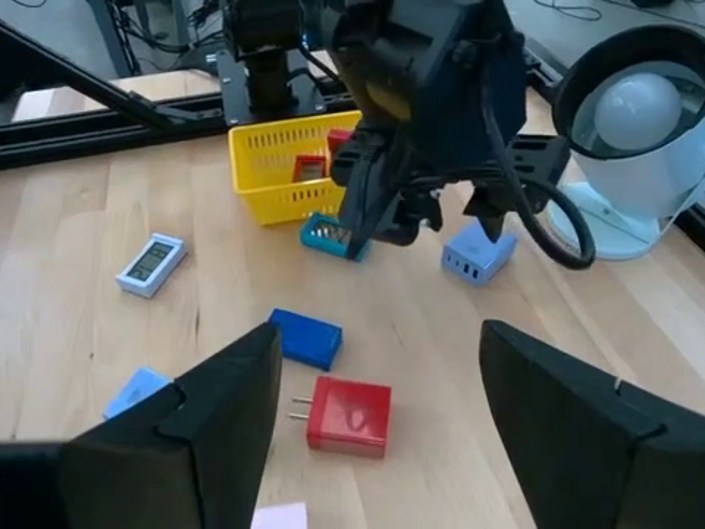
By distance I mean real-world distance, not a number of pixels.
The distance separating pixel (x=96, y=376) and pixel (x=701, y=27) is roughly 362.5 cm.
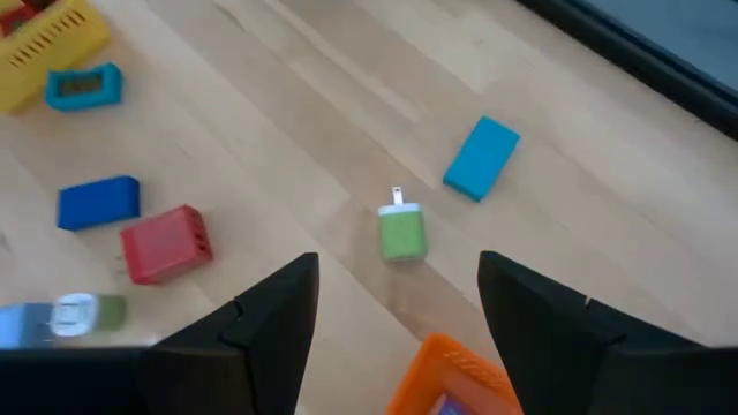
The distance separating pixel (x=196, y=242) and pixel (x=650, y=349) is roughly 29.1 cm.
